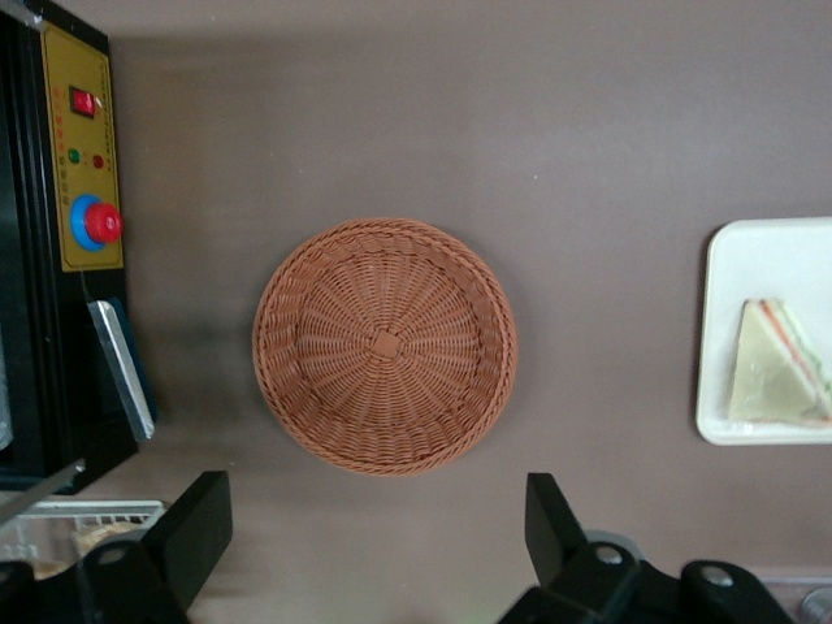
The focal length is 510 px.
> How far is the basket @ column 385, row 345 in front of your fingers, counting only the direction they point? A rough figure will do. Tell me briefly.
The basket @ column 385, row 345: 0.43 m.
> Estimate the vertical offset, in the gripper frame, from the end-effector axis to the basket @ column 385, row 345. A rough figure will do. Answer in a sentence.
Shift 0.05 m down.
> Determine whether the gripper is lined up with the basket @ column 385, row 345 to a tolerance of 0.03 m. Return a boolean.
false
